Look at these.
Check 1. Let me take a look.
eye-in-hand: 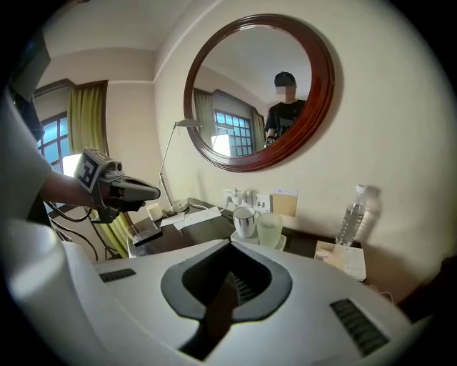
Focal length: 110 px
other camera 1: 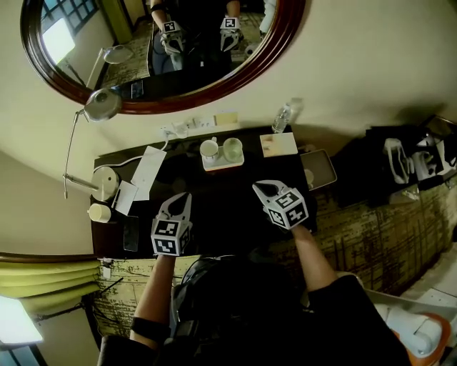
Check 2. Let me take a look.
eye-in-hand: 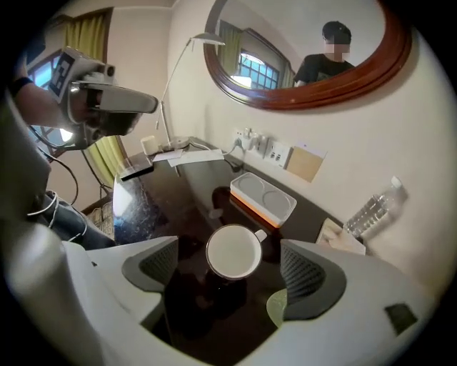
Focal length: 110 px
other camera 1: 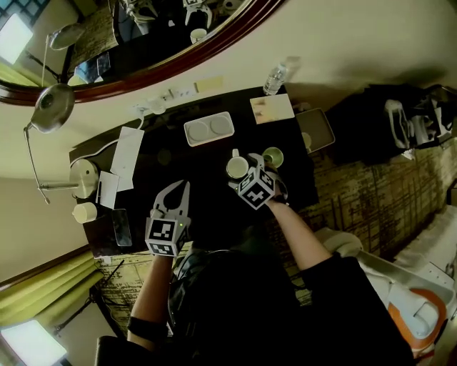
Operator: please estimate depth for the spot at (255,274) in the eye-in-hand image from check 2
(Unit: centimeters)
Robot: 17.6 cm
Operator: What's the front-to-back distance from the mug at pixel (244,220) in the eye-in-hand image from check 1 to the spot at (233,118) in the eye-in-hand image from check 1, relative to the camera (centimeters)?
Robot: 11.3 cm
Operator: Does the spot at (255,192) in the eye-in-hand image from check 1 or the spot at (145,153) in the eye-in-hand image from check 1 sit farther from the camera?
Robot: the spot at (145,153) in the eye-in-hand image from check 1
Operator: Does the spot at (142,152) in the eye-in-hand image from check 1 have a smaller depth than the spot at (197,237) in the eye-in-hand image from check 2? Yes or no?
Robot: no
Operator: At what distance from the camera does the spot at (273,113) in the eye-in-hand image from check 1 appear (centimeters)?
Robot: 32.4 cm
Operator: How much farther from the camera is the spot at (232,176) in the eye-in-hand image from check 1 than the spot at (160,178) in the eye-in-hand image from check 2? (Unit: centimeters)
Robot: 16.4 cm
